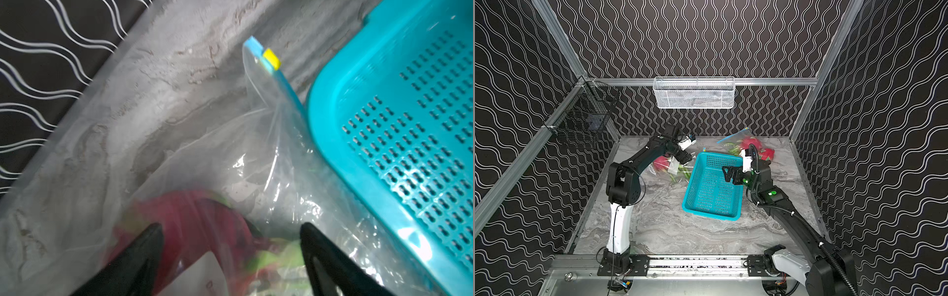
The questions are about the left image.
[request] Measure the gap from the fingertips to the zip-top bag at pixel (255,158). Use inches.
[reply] 3.9 inches away.
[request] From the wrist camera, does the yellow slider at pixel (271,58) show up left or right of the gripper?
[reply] Right, I think.
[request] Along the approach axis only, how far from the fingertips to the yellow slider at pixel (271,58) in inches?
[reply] It's 2.3 inches.
